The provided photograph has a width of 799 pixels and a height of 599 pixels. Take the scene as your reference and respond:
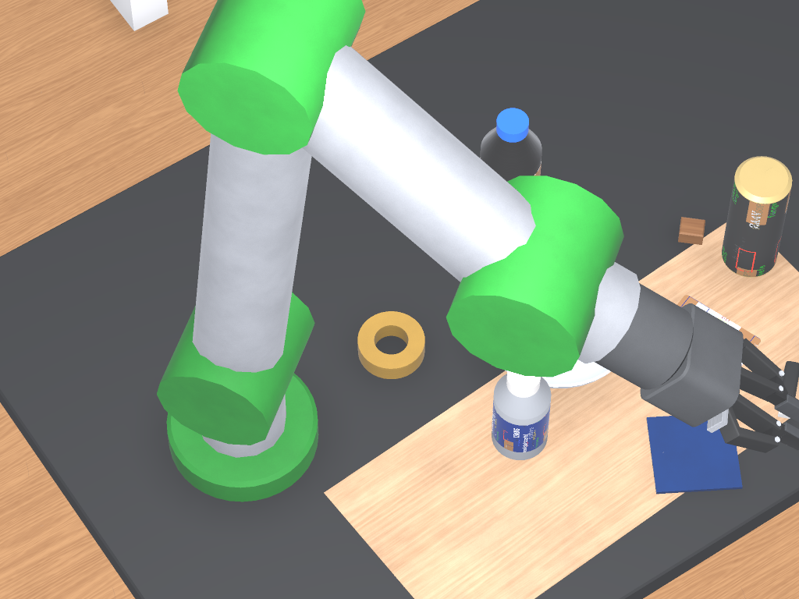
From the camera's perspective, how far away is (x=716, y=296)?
2736 millimetres

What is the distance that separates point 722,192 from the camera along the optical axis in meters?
2.800

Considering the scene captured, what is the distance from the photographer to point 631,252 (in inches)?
108.79

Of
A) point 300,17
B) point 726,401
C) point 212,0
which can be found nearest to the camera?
point 300,17

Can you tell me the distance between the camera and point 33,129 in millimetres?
3946

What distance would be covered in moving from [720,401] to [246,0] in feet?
1.595

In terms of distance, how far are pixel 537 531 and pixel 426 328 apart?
23.7cm

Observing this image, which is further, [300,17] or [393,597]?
[393,597]

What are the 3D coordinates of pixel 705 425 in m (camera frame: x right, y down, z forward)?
(0.283, 0.116, 2.657)

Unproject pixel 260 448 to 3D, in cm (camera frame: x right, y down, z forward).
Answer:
(-12.6, 13.4, 259.9)

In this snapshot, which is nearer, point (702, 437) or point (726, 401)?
point (726, 401)

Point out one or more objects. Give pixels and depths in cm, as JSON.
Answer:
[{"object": "bottle", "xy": [520, 416], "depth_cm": 257.6}, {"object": "block", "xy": [691, 231], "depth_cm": 275.5}]

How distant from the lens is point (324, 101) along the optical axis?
2098mm

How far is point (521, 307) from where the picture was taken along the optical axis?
6.966 ft

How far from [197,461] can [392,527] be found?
18.7 centimetres

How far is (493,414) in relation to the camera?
2612mm

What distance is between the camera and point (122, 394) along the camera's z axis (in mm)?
2680

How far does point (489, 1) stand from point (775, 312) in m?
0.457
